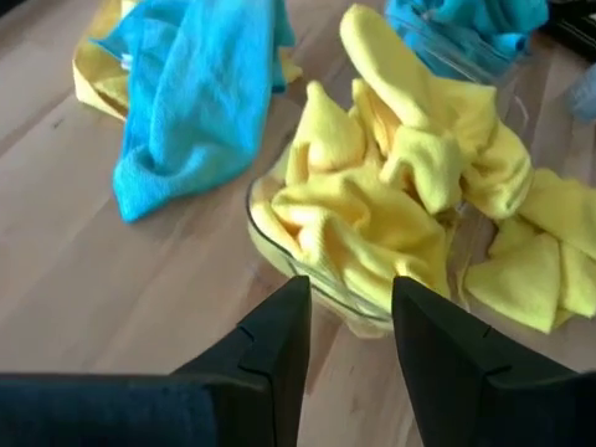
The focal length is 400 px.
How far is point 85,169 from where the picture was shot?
0.347m

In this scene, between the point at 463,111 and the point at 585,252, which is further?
the point at 585,252

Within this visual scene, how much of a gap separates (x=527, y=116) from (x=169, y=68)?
0.441 meters

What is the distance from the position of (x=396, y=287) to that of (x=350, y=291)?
15.7 centimetres

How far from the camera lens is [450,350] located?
6.8cm

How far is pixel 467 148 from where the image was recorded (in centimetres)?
31.4

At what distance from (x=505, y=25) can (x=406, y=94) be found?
0.703 feet

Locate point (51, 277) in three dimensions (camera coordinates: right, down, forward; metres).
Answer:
(-0.184, 0.041, 0.309)

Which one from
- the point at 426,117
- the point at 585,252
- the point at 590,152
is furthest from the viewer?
the point at 590,152

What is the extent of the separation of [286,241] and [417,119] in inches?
4.87

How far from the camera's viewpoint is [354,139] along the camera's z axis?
0.298m

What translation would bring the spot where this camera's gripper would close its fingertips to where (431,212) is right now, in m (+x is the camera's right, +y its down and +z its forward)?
(0.079, -0.028, 0.173)

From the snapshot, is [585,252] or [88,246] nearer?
[88,246]

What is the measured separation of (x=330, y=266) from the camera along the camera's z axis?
0.242 meters

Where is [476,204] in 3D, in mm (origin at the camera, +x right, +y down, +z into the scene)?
(147, -16, 324)

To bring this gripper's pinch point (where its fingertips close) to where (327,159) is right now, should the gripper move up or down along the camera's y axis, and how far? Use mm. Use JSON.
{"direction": "up", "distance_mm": 66}

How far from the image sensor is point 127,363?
0.299m

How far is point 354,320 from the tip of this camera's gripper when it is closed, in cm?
24.8

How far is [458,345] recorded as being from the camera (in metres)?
0.066

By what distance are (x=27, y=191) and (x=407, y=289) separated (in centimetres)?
33.9

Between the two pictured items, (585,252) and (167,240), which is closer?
(167,240)

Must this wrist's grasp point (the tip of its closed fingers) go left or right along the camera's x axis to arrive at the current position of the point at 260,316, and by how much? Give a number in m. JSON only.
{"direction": "left", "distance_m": 0.023}

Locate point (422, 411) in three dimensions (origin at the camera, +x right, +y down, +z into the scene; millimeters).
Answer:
(26, 40, 82)

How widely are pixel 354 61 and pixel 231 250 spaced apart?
18.5 centimetres

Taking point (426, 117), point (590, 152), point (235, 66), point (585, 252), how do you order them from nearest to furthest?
1. point (426, 117)
2. point (235, 66)
3. point (585, 252)
4. point (590, 152)

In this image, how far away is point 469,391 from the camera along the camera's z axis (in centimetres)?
6.2

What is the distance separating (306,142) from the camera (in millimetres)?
298
